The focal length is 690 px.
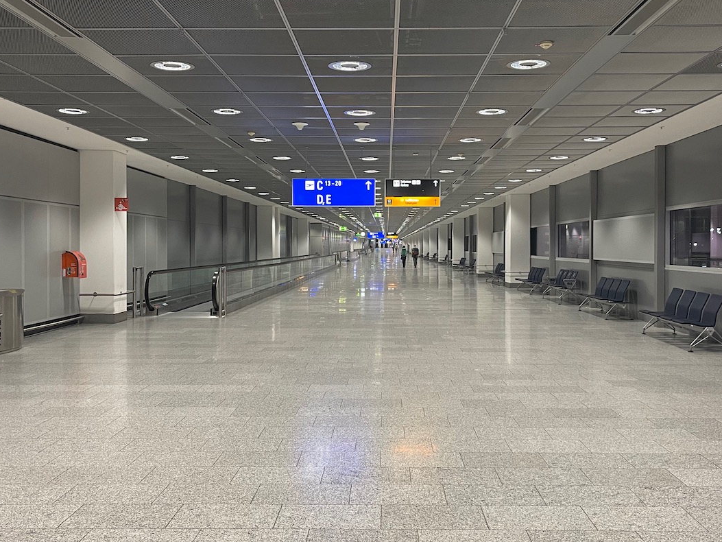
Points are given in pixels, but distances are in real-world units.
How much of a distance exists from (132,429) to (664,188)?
13.2 m

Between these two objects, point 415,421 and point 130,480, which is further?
point 415,421

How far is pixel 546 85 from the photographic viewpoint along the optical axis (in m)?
9.33

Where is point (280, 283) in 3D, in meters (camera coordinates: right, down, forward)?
(-3.36, 0.49, 28.59)

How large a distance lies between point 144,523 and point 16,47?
18.7ft

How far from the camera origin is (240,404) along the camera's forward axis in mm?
7856

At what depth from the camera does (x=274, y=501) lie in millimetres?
4791

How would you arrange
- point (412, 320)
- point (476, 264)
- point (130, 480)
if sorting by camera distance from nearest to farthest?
point (130, 480), point (412, 320), point (476, 264)

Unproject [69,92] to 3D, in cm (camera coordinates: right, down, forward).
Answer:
(-418, -256, 986)

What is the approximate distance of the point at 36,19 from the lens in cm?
661

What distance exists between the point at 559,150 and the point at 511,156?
1.22 m

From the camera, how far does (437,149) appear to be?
15.7 m

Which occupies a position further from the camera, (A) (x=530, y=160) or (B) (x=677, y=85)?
(A) (x=530, y=160)

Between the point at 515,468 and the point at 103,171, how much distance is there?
1368 cm

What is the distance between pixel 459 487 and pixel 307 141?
1063 cm

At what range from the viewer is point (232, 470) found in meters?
5.49

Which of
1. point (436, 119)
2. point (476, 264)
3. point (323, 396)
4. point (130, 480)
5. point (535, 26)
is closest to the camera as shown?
point (130, 480)

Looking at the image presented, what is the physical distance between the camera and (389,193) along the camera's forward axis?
2066 centimetres

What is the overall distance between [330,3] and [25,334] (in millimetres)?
10998

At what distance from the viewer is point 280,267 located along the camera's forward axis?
28670mm

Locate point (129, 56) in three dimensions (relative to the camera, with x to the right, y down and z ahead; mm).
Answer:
(-2681, -2490, 7959)

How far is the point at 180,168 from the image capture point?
65.8 ft

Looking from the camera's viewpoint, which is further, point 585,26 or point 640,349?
point 640,349
